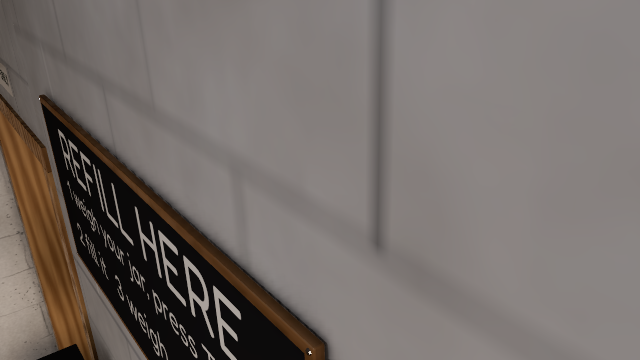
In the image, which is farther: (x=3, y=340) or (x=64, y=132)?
(x=3, y=340)

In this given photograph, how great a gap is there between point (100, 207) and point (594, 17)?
1.041m

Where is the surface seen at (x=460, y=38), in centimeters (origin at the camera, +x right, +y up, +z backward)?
(7.6, 7.7, -30.6)

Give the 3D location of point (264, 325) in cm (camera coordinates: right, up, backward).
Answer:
(-5.9, -15.4, -59.5)

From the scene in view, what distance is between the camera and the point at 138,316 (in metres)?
1.103

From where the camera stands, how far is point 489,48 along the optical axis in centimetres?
29.2

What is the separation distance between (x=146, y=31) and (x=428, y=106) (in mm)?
470

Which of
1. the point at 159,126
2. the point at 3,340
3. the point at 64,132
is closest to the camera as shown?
the point at 159,126

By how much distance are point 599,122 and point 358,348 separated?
0.985 ft

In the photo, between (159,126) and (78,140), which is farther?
(78,140)

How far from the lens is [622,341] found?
276mm

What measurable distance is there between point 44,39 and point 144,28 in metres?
0.636

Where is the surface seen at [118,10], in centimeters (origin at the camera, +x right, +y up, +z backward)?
(-27.1, 22.8, -75.6)

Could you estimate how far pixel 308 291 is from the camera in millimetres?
530

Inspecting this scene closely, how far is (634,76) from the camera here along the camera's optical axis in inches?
9.35

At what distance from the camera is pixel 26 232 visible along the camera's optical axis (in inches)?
106.54

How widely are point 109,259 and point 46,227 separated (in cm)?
180.7

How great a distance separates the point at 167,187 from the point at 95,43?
0.932ft

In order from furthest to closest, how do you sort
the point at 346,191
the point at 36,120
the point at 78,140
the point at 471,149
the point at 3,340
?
the point at 3,340
the point at 36,120
the point at 78,140
the point at 346,191
the point at 471,149

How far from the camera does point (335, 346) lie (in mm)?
516

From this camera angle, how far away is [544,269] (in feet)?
0.991

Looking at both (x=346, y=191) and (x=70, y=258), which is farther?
(x=70, y=258)

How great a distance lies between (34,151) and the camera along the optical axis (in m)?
1.708
